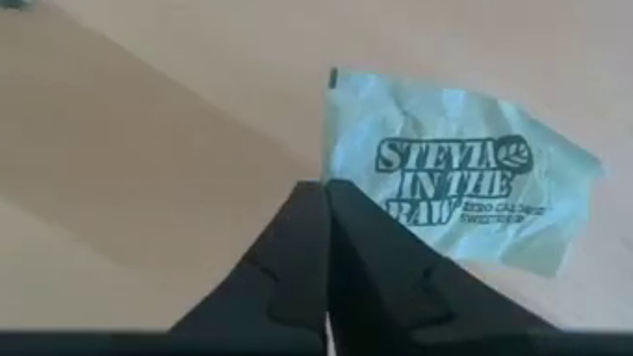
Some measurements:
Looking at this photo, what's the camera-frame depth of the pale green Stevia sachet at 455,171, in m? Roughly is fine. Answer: 0.14
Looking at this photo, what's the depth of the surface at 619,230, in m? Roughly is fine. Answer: 0.19
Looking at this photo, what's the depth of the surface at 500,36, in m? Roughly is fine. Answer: 0.17
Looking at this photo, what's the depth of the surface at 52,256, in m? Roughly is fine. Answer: 0.15
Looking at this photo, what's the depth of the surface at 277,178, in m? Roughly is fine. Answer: 0.16
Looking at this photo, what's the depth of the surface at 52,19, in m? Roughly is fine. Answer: 0.14
